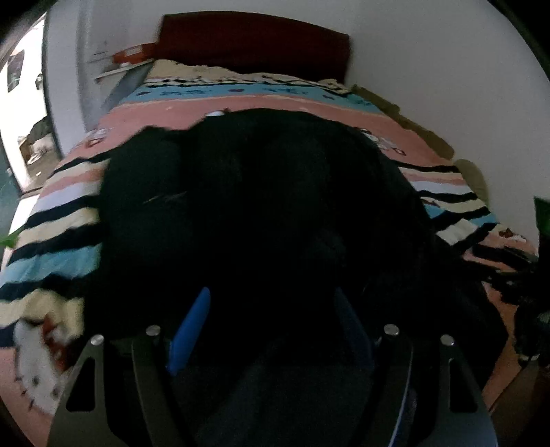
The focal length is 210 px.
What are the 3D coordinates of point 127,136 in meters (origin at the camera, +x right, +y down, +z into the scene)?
(-0.390, -0.255, 0.424)

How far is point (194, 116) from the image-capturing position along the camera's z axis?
56.5 cm

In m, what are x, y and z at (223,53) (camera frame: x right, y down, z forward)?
(-0.335, -1.221, 1.039)

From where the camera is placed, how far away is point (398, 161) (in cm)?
61.6

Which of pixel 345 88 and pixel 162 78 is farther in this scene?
pixel 345 88

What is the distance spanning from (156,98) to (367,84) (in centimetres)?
138.3

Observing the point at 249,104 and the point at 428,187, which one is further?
the point at 249,104

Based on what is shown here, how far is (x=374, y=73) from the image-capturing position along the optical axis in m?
1.050

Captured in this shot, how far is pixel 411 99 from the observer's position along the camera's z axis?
2.754 feet

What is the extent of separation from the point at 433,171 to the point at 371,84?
3.169ft

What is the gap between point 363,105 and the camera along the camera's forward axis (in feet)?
3.406

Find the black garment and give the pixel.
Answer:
(268,193)

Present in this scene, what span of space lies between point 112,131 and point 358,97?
1347mm

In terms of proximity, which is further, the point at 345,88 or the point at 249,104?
the point at 345,88

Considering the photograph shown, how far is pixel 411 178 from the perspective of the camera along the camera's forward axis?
532 millimetres

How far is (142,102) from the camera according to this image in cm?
67.7

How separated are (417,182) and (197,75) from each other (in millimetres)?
1342

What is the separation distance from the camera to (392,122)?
3.019 ft
